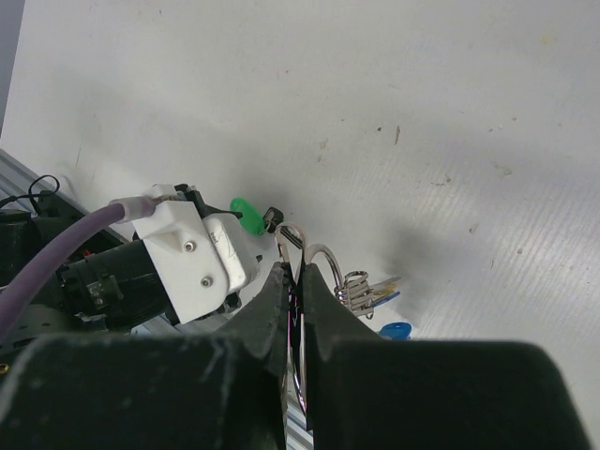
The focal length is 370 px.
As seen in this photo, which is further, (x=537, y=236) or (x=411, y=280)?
(x=411, y=280)

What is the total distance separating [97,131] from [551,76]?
0.50 metres

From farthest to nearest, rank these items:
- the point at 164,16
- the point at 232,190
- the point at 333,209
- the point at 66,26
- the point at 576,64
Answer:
the point at 66,26
the point at 164,16
the point at 232,190
the point at 333,209
the point at 576,64

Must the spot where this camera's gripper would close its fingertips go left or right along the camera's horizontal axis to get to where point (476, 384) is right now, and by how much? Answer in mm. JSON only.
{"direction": "right", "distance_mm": 17}

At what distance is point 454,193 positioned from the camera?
11.31 inches

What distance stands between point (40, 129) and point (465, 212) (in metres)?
0.60

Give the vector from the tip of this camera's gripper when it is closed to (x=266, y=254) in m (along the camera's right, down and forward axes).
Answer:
(-0.034, 0.010, 0.220)

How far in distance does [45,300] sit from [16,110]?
0.52 metres

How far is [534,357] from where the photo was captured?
0.03m

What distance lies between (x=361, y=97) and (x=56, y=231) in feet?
1.34

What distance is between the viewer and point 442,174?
29.1cm

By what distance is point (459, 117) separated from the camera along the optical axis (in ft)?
0.93

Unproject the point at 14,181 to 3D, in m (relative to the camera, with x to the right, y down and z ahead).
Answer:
(-0.462, -0.074, 0.581)

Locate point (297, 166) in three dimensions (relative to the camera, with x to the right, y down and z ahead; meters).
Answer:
(-0.004, -0.058, 0.349)

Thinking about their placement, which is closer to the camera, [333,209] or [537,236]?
[537,236]

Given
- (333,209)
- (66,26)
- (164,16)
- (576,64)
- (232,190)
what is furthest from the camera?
(66,26)

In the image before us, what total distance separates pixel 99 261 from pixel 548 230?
310 mm

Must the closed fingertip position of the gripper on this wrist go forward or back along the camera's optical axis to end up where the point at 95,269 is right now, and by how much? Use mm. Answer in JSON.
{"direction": "forward", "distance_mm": 80}

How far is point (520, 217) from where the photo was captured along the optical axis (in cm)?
26.7

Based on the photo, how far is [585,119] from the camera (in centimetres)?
24.7

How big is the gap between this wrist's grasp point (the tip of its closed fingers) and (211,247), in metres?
0.06

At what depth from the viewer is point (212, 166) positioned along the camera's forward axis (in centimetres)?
39.6

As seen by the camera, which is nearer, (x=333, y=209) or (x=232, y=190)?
(x=333, y=209)

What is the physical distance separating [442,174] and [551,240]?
0.09 metres

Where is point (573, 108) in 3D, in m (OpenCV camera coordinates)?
(0.189, -0.083, 0.250)

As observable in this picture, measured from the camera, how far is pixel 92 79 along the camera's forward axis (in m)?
0.48

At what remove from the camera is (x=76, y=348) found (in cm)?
3.4
